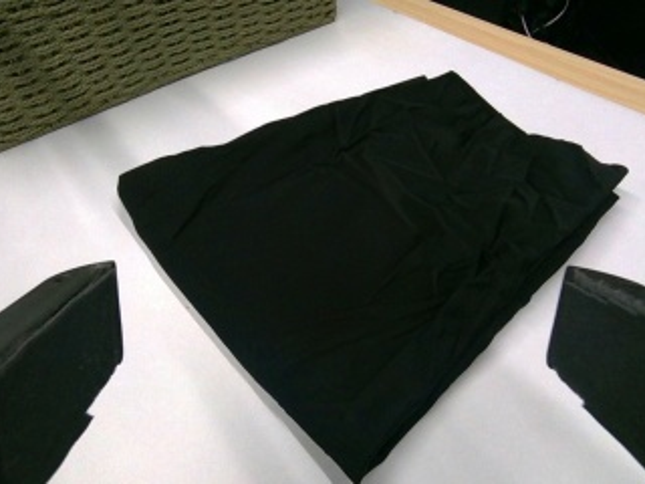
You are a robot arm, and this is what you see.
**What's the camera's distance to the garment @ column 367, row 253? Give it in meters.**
0.254 meters.

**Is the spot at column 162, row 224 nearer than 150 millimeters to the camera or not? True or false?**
False.

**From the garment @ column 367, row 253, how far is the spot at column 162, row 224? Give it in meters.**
0.128 meters.

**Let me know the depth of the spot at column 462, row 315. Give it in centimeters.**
22.6 centimeters.

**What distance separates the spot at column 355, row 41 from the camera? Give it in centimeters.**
46.5 centimeters.

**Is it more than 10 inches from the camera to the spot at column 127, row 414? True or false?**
False.

